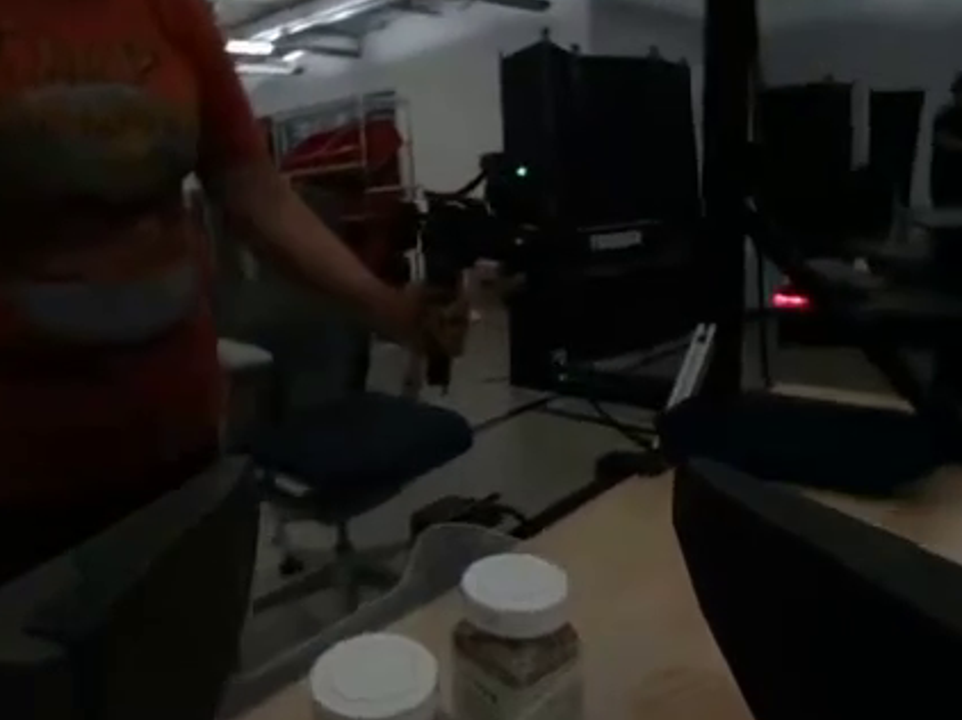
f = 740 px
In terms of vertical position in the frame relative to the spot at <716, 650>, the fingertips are further up.
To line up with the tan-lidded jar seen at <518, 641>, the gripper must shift right.
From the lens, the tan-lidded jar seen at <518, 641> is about 296mm away.
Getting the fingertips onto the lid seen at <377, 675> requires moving 21mm to the left, 140mm down and 107mm forward.
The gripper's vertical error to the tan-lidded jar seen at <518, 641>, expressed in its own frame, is 155mm down.
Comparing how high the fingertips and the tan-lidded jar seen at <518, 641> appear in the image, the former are higher.
